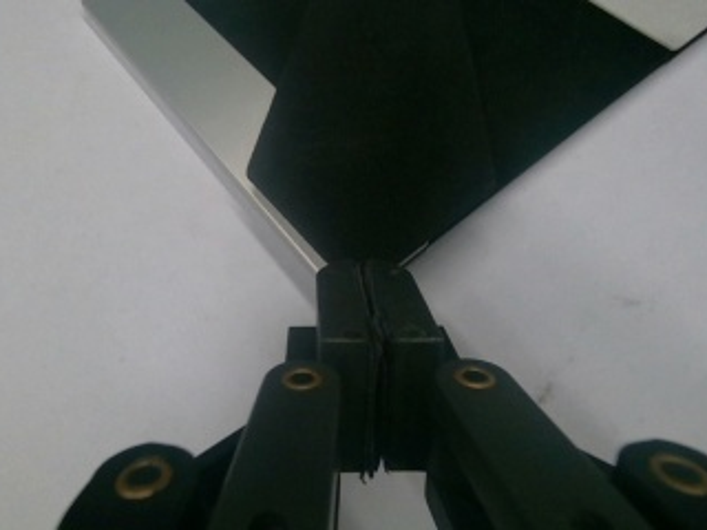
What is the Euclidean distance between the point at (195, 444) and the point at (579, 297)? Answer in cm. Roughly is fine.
10 centimeters

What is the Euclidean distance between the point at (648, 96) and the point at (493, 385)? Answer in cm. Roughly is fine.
13 centimeters

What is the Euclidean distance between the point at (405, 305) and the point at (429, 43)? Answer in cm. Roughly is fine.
11 centimeters

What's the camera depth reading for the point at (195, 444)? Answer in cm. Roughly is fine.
11 centimeters

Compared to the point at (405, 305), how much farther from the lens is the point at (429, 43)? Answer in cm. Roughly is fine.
8 centimeters

